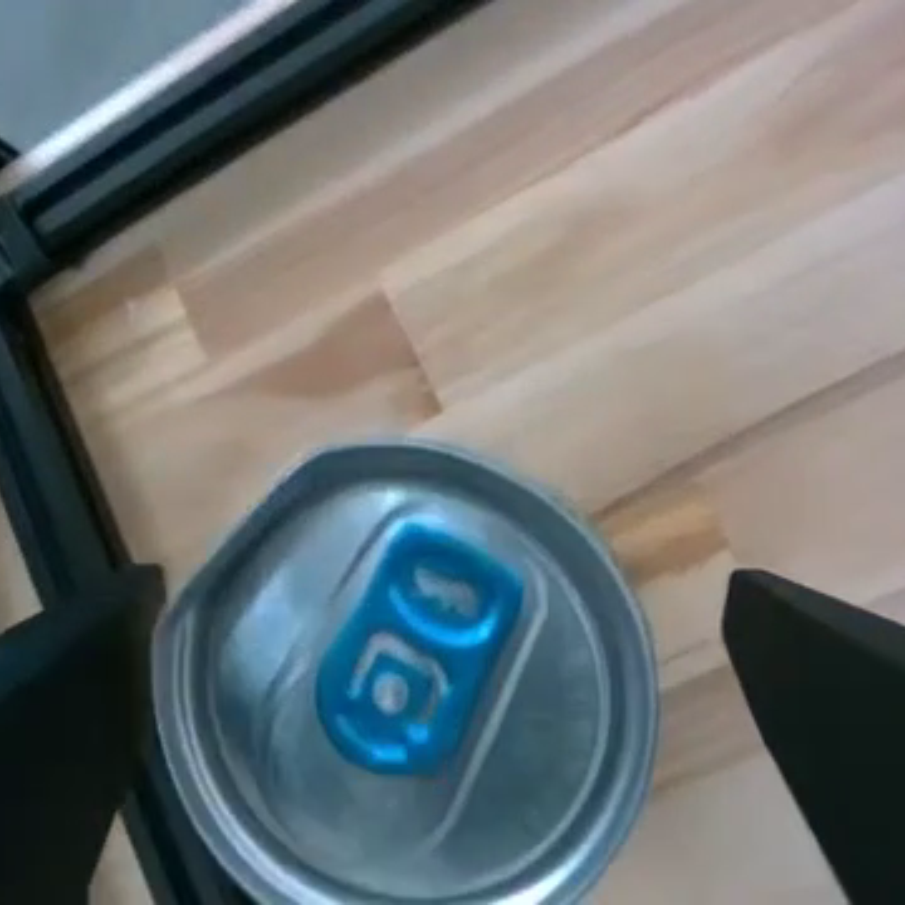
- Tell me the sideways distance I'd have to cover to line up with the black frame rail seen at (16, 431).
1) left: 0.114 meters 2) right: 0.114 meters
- 1
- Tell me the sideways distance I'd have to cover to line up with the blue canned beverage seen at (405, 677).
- Left: 0.007 meters
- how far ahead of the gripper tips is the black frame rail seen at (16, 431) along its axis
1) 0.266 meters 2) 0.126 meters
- 2
